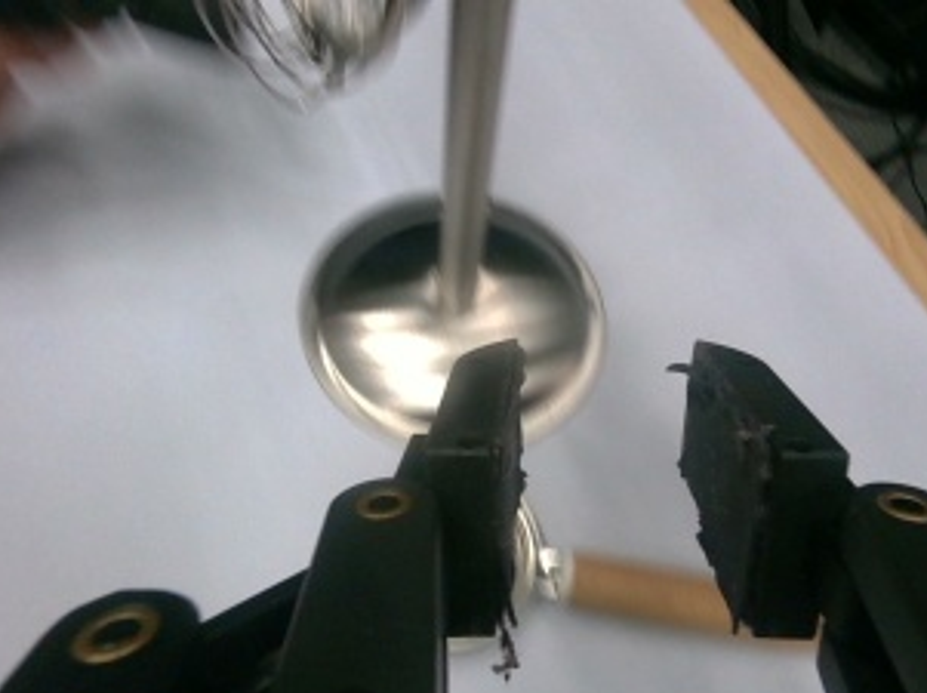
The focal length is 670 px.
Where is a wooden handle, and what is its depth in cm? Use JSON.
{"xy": [623, 589], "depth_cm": 26.4}
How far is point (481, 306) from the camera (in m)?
0.33
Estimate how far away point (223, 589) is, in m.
0.26
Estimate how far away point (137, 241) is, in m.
0.32
